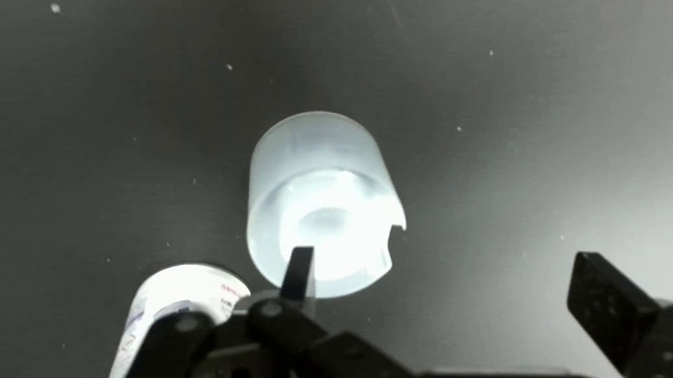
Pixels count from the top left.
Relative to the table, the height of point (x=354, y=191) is 4.8 cm.
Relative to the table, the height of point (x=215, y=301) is 2.4 cm.
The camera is 18.9 cm above the table.
